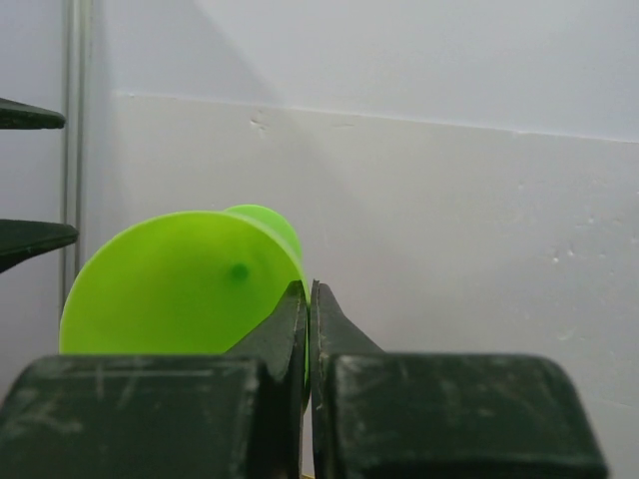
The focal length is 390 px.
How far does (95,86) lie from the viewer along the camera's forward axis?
26.01 inches

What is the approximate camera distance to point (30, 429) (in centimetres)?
3.1

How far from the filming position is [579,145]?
0.379 m

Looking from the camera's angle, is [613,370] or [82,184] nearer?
[613,370]

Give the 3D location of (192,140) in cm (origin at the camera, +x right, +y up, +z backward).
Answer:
(-18.2, 15.6, -58.6)

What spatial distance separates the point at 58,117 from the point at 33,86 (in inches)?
21.98

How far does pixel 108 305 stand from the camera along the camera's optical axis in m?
0.128

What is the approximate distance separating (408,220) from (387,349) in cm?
16.4

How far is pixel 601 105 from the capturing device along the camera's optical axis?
1.209 feet

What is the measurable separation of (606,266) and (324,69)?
0.379 m

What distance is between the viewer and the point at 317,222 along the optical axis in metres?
0.512

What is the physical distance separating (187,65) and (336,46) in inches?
9.39

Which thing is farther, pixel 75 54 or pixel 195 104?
pixel 75 54

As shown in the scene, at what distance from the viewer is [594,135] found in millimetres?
373

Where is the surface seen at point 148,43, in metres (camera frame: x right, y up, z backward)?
(-0.257, 0.312, -0.603)

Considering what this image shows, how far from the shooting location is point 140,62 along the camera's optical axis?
614mm

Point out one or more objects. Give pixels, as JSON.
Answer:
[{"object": "glass", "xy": [171, 289]}]

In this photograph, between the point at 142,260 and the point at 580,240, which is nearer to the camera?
the point at 142,260
